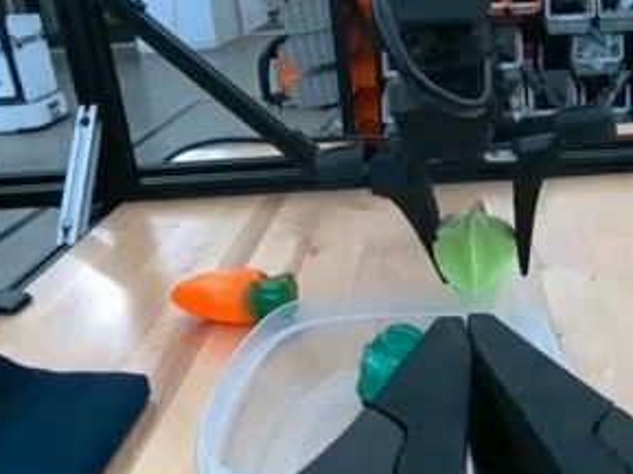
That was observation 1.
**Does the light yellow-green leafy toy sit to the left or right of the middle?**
right

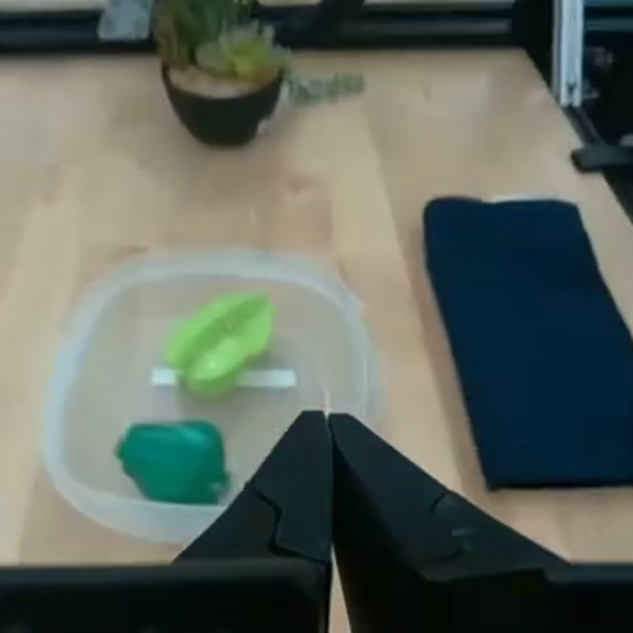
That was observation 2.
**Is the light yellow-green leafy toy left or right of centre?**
left

